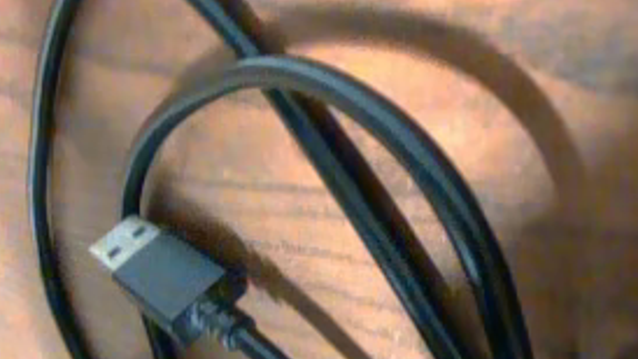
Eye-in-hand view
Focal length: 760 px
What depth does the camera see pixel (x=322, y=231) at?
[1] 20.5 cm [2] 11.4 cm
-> 2
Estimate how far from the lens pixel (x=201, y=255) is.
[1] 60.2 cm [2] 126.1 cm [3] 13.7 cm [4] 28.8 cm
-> 3
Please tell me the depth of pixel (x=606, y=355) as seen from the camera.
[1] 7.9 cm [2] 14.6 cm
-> 1
